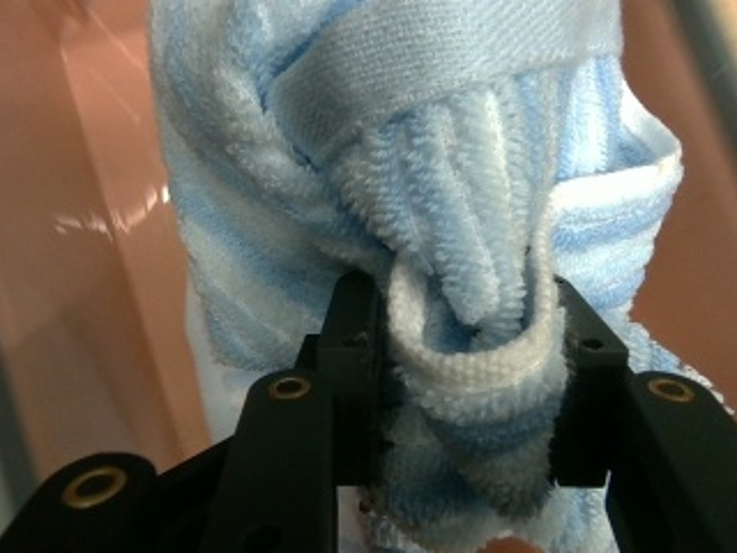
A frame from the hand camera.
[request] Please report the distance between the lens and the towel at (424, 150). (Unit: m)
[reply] Maybe 0.080 m.
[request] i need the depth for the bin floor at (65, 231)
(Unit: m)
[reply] It's 0.154 m away.
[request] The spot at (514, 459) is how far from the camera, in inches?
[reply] Its depth is about 3.1 in.
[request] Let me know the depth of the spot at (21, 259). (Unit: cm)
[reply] Roughly 12.7 cm.
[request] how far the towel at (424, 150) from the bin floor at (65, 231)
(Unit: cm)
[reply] Around 12.3 cm.
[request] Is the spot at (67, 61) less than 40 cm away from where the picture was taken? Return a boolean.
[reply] True
